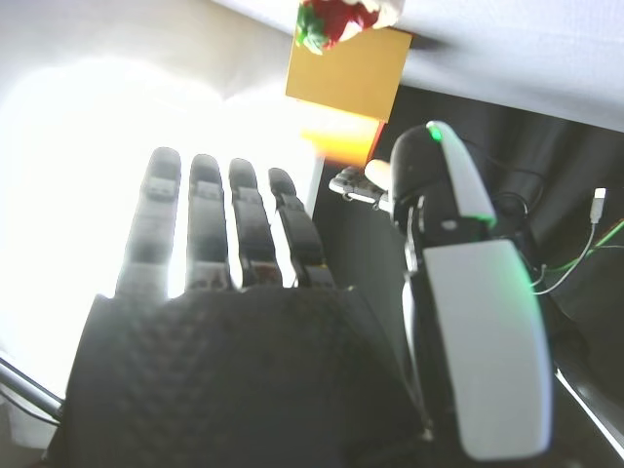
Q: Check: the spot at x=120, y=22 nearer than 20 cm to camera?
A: No
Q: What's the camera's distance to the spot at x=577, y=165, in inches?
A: About 34.2 in
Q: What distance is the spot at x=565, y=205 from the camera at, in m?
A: About 0.914 m
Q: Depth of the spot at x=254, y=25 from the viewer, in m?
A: About 0.630 m
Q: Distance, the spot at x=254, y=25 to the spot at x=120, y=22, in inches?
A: About 10.0 in
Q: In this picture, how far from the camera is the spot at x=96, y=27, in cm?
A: About 45.8 cm
